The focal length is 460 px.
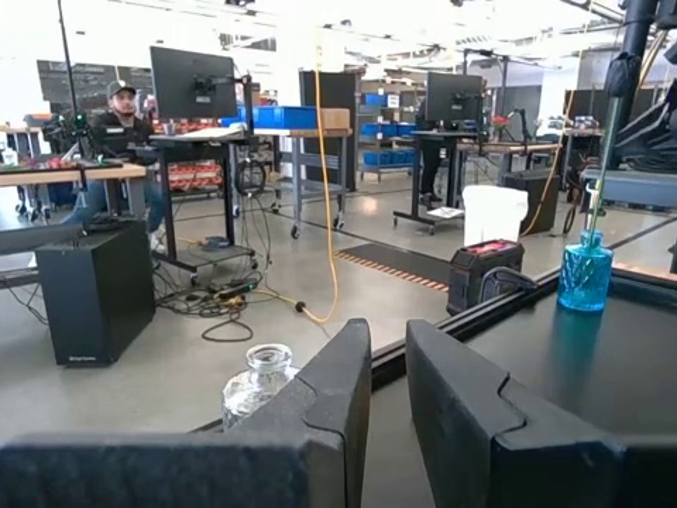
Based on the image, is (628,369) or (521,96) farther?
(521,96)

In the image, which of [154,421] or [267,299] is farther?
[267,299]

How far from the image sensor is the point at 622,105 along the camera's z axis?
3.361ft

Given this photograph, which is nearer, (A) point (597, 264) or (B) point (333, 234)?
(A) point (597, 264)

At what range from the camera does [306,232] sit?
4395mm

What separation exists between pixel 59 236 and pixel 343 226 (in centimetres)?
283.0

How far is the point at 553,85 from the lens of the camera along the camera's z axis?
17.195 ft

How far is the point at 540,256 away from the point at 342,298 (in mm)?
1728

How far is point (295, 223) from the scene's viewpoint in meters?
4.247

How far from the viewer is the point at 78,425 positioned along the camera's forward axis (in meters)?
1.681

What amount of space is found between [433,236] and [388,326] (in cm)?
194.4

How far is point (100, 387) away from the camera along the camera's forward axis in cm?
191.3

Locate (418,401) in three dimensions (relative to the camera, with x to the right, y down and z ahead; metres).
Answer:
(0.016, 0.030, 0.093)

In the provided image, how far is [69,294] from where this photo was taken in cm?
195.9

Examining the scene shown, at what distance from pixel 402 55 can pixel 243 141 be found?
10.862 ft

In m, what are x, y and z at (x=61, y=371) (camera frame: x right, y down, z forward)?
(-1.232, 0.524, 2.036)

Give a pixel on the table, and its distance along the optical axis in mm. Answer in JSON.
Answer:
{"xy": [105, 174], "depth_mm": 2347}

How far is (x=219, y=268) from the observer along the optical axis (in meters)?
3.352
